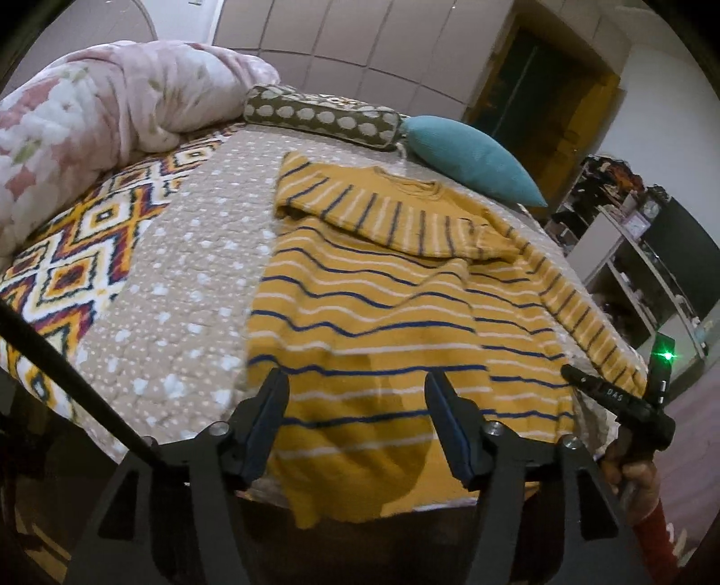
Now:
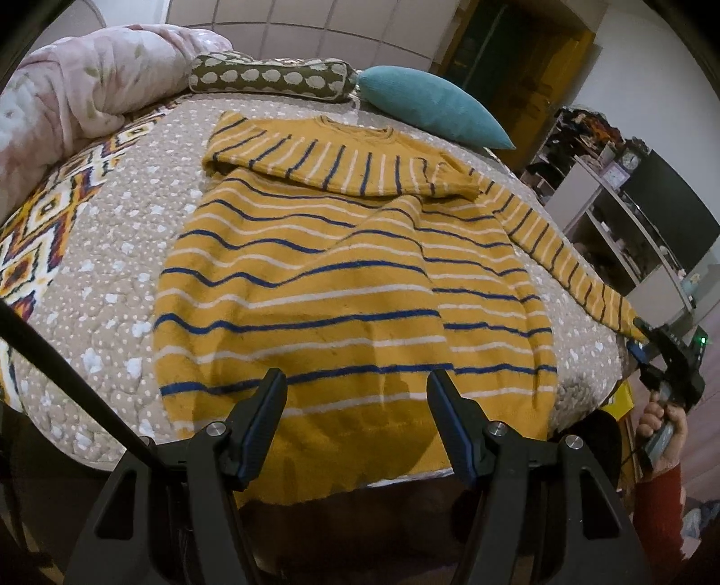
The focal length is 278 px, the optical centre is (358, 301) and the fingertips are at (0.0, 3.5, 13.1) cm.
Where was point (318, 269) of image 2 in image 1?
[393, 325]
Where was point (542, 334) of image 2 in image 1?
[565, 386]
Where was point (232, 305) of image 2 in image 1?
[321, 351]
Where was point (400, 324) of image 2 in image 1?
[458, 376]
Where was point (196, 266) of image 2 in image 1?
[285, 311]
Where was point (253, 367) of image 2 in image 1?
[340, 407]
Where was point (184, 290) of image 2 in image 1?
[278, 333]
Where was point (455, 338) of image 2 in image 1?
[498, 389]
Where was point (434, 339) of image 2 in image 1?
[483, 389]
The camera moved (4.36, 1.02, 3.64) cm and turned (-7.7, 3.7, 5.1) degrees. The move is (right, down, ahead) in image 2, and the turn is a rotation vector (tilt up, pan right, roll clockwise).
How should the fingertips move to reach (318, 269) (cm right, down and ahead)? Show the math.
Same point in image 1: (393, 325)
Lens distortion: small
Without the rotation = (393, 325) rotated by (7.7, -3.7, -5.1) degrees = (375, 285)
Disparity in x = 375 − 318 = 57 px
Pixels from centre = 375 − 358 = 17 px
Depth = (focal length × move right − pixels from centre × move ahead) ÷ disparity = (278 × 4.36 − 17 × 3.64) ÷ 57 = (1212.08 − 61.88) ÷ 57 = 1150.2 ÷ 57 = 20.2 cm
Right of the camera = (x − centre x) × depth ÷ focal length = (318 − 358) × 20.2 ÷ 278 = -2.9 cm
Down from the camera = (y − centre y) × depth ÷ focal length = (269 − 301) × 20.2 ÷ 278 = -2.3 cm
Offset = (right, down, depth) − fingertips = (-2.9, -2.3, 20.2) − (0.0, 3.5, 13.1) = (-2.9, -5.8, 7.1) cm
Would closing now pinch that exact spot? no
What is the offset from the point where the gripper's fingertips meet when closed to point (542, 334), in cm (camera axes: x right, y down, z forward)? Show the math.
Same point in image 1: (565, 386)
Lens distortion: too large to triangulate
Estimated depth ≈ 23.1 cm
Right of the camera ≈ 18.4 cm
Down from the camera ≈ 3.3 cm
Offset = (right, down, depth) − fingertips = (18.4, 3.3, 23.1) − (0.0, 3.5, 13.1) = (18.4, -0.2, 10.0) cm
Would closing now pinch that exact spot? no
